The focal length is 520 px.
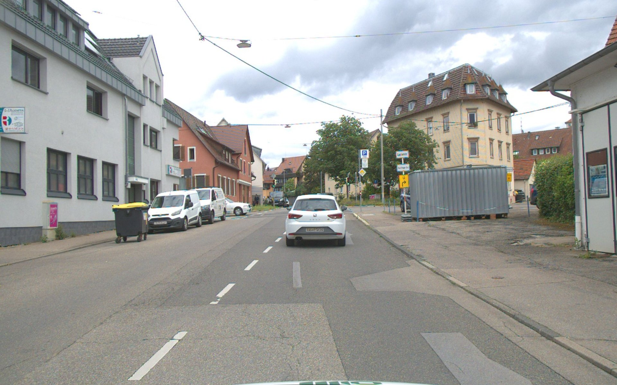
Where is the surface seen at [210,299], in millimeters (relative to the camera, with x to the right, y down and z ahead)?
(-1518, 1561, 7673)

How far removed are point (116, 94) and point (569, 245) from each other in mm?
21817

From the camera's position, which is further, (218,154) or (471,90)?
(471,90)

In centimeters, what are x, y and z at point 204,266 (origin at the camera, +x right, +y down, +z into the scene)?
(-239, 161, 1137)

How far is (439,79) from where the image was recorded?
66.7 meters

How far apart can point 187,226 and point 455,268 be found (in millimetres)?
15752

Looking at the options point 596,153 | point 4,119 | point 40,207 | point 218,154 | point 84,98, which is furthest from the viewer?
point 218,154

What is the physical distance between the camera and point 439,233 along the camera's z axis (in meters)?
17.5

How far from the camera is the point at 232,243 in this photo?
16753mm

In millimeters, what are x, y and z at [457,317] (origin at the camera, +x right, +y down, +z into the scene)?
(1761, 1500, 6352)

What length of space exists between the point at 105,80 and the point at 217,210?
918cm

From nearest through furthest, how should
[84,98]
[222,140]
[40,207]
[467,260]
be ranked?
[467,260], [40,207], [84,98], [222,140]

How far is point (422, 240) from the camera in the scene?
52.1 feet

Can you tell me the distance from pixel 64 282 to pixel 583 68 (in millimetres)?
11852

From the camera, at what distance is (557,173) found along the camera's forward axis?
65.1 feet

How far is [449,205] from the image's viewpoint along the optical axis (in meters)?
23.3

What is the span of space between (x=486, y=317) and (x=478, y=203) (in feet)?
57.3

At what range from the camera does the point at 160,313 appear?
701 centimetres

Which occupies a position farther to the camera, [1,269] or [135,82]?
[135,82]

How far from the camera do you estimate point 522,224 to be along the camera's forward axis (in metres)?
20.2

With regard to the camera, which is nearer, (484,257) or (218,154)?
(484,257)

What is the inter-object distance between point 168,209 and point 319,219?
11.5 m

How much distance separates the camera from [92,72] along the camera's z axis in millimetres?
23156
